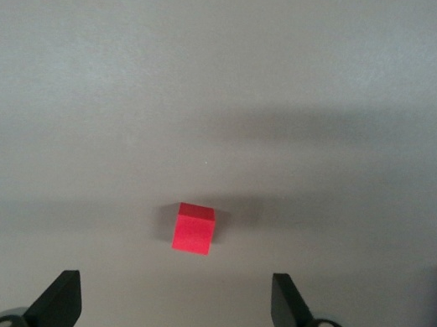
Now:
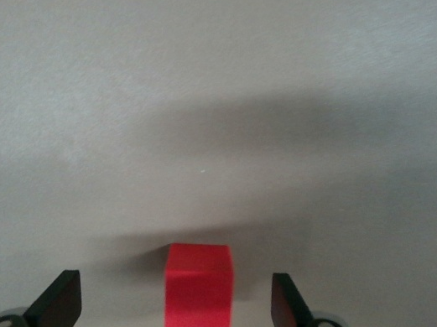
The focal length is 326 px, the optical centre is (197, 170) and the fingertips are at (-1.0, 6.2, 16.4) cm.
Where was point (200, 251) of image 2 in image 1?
[198, 209]
